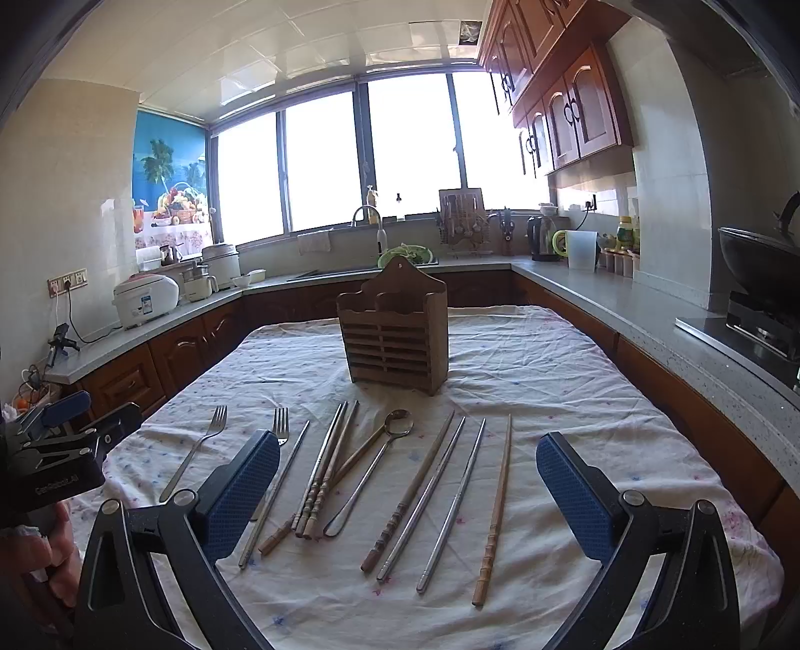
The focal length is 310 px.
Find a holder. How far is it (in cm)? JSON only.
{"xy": [395, 335], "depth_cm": 41.7}
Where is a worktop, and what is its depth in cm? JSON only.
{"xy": [575, 360], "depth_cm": 45.3}
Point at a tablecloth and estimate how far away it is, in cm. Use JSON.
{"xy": [550, 400], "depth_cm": 36.7}
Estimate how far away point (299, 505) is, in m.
0.244
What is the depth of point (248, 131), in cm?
184.8
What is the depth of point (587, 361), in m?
0.442
